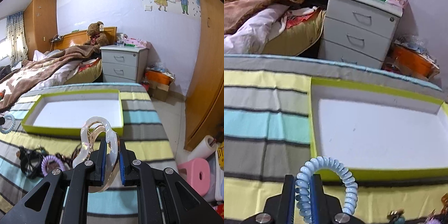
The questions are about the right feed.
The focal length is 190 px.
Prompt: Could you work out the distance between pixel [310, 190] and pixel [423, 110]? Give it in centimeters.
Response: 32 cm

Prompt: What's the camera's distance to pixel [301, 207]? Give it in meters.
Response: 0.11 m

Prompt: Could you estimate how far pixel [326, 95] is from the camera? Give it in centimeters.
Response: 30 cm

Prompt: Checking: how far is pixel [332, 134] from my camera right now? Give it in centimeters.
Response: 26 cm

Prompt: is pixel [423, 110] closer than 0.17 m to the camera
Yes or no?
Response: no

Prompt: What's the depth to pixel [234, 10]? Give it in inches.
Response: 27 in

